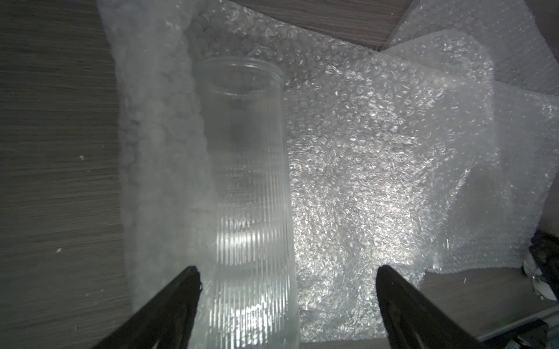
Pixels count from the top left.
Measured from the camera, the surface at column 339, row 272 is 222 mm away.
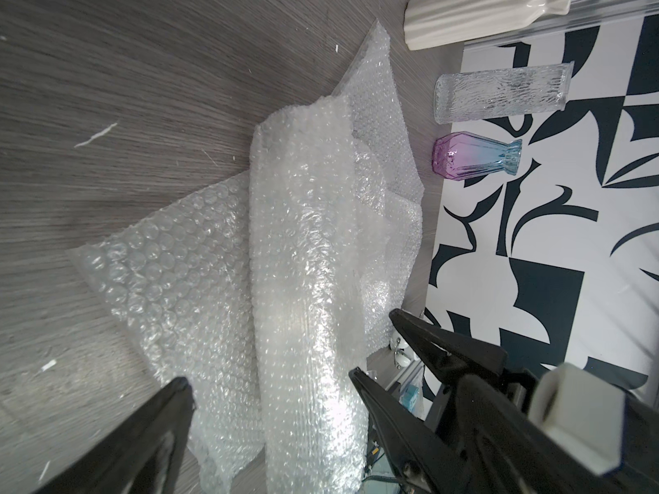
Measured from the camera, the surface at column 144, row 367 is 177 mm away.
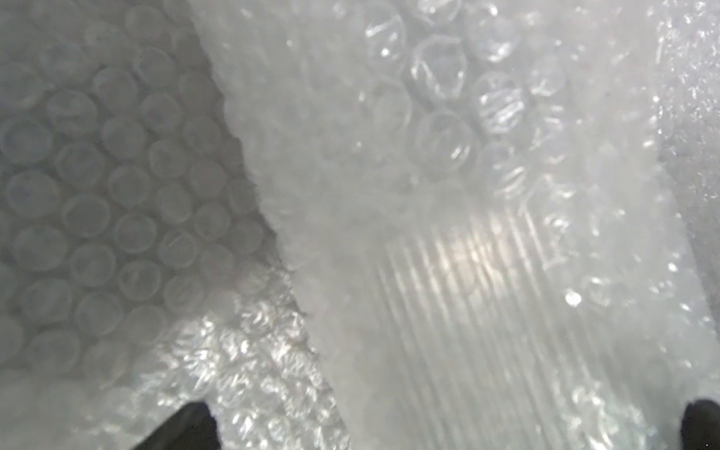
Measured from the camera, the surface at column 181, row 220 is 141 mm away.
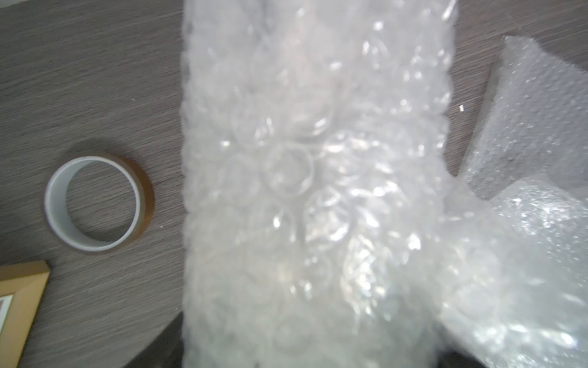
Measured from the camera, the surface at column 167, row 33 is 203 mm away.
